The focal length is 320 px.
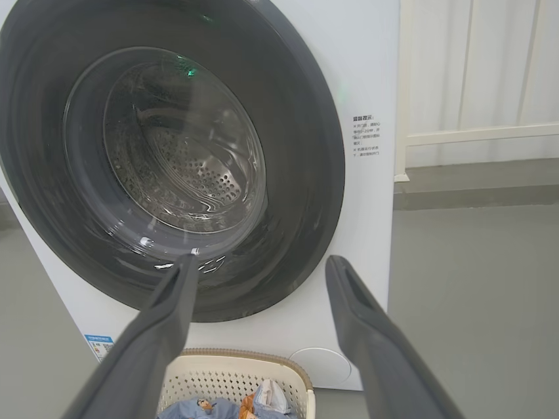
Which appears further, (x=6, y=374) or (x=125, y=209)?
(x=6, y=374)

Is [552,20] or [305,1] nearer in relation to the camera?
[305,1]

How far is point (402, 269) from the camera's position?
36.59 inches

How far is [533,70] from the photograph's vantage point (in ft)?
3.737

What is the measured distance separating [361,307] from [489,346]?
757 millimetres

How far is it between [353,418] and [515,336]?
0.393m

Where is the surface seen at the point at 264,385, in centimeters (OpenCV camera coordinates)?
(-2.6, 28.5, 50.6)

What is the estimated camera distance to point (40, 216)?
46.5cm

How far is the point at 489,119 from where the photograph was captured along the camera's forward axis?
124.8cm

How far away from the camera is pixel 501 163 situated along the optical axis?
4.461 feet

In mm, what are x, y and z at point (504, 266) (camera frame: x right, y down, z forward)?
(591, 151, 891)

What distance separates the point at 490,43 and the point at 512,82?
6.09 inches

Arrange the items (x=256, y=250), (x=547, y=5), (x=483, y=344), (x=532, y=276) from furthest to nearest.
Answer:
1. (x=547, y=5)
2. (x=532, y=276)
3. (x=483, y=344)
4. (x=256, y=250)

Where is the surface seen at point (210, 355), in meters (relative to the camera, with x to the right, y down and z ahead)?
(-0.124, 0.260, 0.552)

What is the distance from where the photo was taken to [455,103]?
48.80 inches

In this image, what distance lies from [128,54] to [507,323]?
0.868 m

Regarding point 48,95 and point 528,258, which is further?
point 528,258

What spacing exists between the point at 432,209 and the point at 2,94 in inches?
49.07

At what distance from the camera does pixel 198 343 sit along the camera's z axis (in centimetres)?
57.1

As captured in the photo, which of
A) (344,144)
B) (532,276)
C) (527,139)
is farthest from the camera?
(527,139)

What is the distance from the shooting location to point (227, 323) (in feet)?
1.776

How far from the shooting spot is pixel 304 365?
565 millimetres

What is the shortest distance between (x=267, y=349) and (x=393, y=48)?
18.83 inches
